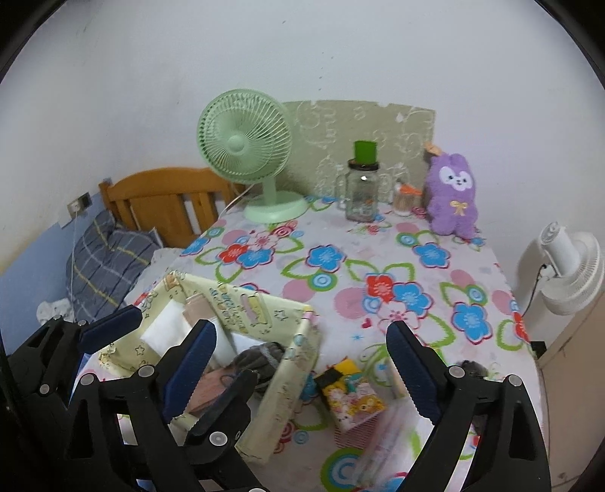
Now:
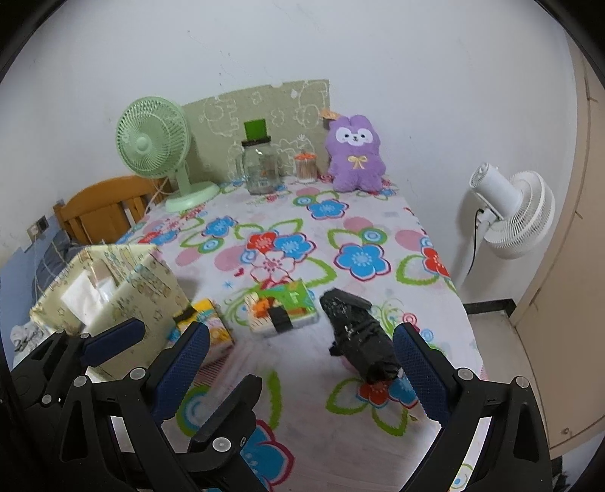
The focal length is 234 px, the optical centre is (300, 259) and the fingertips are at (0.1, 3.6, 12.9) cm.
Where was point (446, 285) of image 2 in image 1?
[528, 351]
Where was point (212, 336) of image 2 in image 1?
[367, 404]
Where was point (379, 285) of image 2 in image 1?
[485, 349]
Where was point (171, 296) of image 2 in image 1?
[312, 357]
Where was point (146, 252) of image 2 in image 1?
[292, 311]
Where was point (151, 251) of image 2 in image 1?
[306, 314]
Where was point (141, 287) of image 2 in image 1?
[299, 361]
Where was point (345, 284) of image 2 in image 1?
[462, 347]
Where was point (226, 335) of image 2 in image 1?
[380, 402]
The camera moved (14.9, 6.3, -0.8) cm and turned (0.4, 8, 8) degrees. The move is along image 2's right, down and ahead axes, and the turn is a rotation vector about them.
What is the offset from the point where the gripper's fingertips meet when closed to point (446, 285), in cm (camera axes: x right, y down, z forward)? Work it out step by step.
Same point in image 1: (528, 351)
Lens distortion: too large to triangulate
Depth ~ 26.6 cm
Right of the camera ~ 19.4 cm
Down from the camera ~ 3.4 cm
From the fingertips = (right, down, depth) - fingertips = (19.4, 3.4, 26.6) - (0.1, 3.6, 12.9) = (19.3, -0.2, 13.7) cm
Between the fingers? no
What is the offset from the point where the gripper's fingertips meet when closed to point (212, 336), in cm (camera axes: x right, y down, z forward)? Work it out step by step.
Same point in image 1: (367, 404)
Lens distortion: too large to triangulate
Depth ~ 21.5 cm
Right of the camera ~ -8.9 cm
Down from the camera ~ 7.8 cm
From the fingertips = (right, down, depth) - fingertips = (-8.9, 7.8, 21.5) - (0.1, 3.6, 12.9) = (-9.0, 4.2, 8.6) cm
Between the fingers? no
